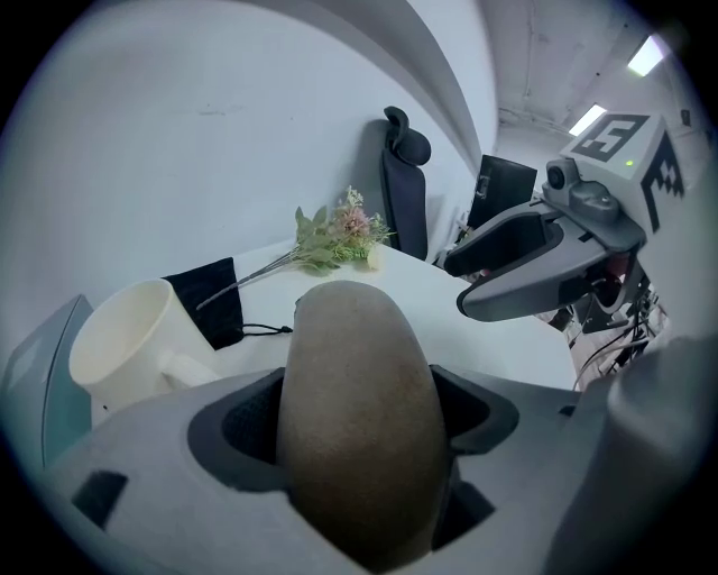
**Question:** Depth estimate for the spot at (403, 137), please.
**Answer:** 39.7 cm

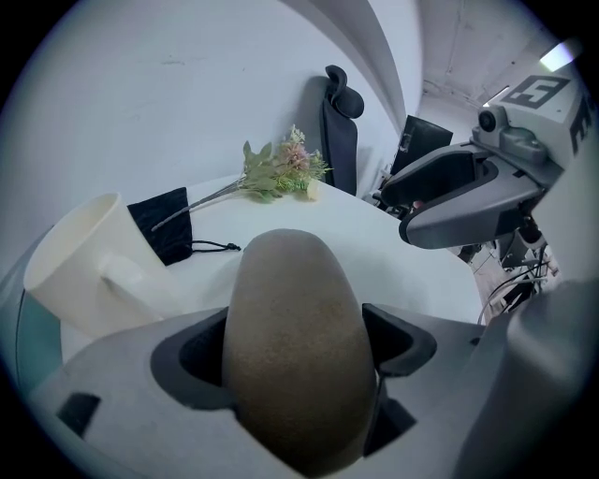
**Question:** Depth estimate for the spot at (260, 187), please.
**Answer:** 23.8 cm

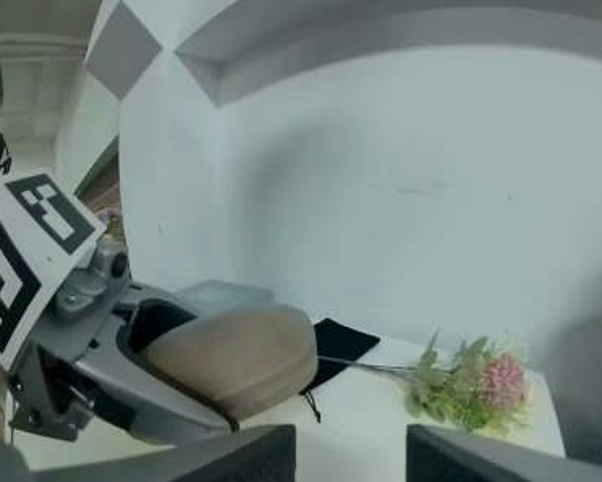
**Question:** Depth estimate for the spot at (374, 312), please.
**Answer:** 49.1 cm

